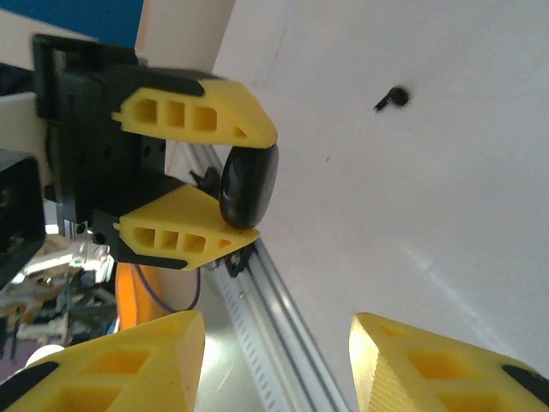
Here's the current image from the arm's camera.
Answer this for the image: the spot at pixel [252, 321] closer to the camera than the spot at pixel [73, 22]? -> Yes.
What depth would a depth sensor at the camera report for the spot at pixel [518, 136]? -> Its depth is about 20.4 cm.
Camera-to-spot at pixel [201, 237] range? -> 16.8 cm.
